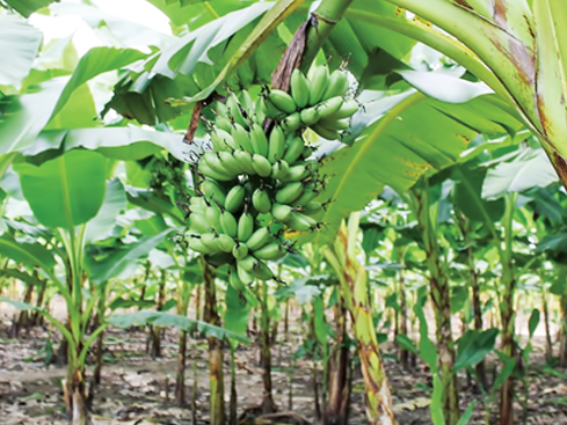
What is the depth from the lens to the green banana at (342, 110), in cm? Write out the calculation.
Edges: (325, 118), (358, 103)
Actual span parallel to the image plane ≈ 6.7 cm
Span in pixels = √((358 − 325)² + (118 − 103)²) = 36 px
Focal length ≈ 550 px
Depth = focal length × actual span / span in pixels = 550 × 6.7 / 36 = 102.4 cm
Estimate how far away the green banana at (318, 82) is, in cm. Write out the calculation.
Edges: (316, 66), (316, 103)
Actual span parallel to the image plane ≈ 7.2 cm
Span in pixels = 103 − 66 = 37 px
Depth = focal length × actual span / span in pixels = 550 × 7.2 / 37 = 107.0 cm
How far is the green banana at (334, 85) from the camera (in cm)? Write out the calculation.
Edges: (337, 69), (327, 99)
Actual span parallel to the image plane ≈ 6.1 cm
Span in pixels = √((337 − 327)² + (99 − 69)²) = 32 px
Depth = focal length × actual span / span in pixels = 550 × 6.1 / 32 = 104.8 cm
